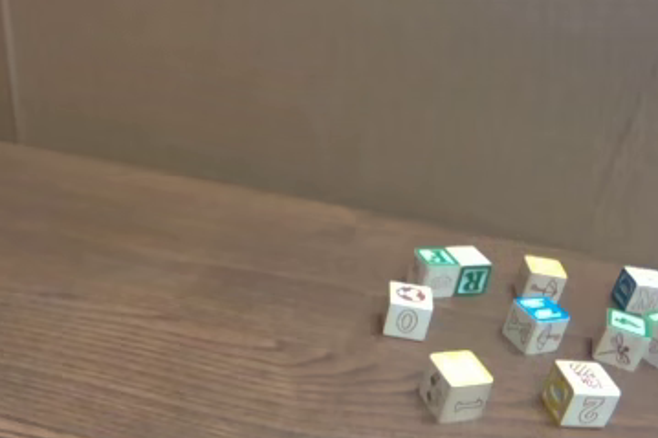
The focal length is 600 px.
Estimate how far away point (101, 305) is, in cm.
42.0
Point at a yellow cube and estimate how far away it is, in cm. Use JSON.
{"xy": [460, 382], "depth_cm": 34.7}
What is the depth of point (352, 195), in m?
0.643
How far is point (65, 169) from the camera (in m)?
0.624
